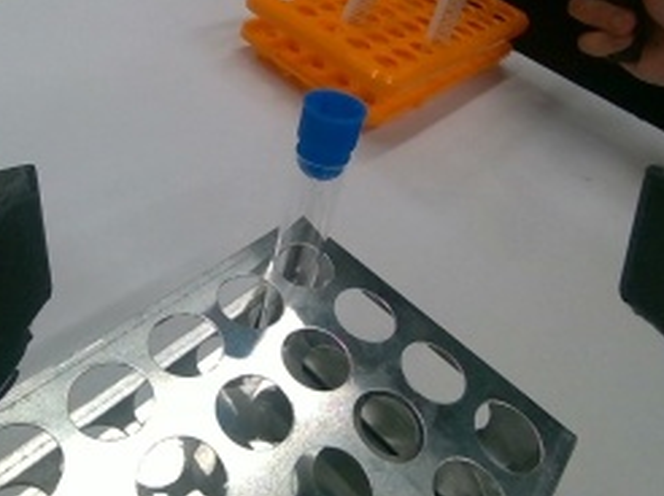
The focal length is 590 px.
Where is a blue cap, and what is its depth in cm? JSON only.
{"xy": [333, 114], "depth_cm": 15.1}
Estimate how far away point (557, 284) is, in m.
0.317
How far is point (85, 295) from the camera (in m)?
0.235
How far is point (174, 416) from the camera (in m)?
0.131
